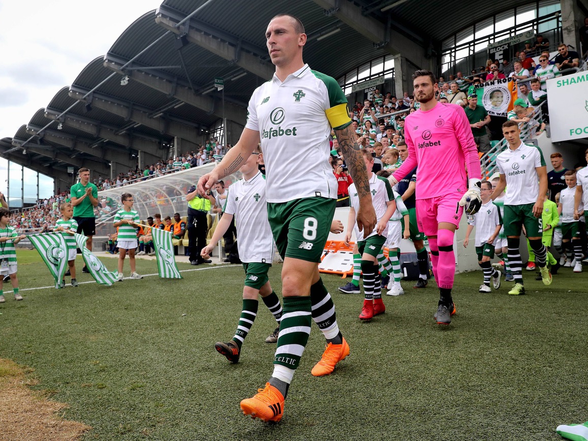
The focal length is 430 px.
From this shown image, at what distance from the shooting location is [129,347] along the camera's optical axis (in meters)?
3.91

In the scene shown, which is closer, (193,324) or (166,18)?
(193,324)

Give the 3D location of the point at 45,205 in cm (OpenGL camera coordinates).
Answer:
(-3119, 195, -5516)

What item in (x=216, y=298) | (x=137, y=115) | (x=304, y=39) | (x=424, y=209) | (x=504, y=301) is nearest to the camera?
(x=304, y=39)

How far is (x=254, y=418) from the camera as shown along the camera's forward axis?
7.61 feet

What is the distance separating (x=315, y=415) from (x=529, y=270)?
8.42m

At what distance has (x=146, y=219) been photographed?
20906 mm

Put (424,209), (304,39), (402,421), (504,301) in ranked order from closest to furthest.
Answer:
(402,421), (304,39), (424,209), (504,301)

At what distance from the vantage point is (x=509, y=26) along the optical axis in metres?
21.4

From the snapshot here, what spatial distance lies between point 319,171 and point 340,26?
2196cm

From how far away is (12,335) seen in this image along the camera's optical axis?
457 centimetres

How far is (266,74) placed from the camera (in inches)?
1005

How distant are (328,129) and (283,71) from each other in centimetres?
47

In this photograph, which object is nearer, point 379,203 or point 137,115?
point 379,203

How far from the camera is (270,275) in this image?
939cm

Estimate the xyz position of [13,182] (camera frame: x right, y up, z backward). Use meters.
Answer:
(-40.63, 5.50, -63.74)

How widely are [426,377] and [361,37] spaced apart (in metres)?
24.8

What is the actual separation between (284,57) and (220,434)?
2.16 metres

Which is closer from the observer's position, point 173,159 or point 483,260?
point 483,260

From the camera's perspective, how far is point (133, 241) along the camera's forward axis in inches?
366

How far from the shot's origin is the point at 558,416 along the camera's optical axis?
212 cm

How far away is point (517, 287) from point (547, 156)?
6.20 metres

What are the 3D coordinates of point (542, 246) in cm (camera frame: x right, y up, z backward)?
(354, -37, -608)
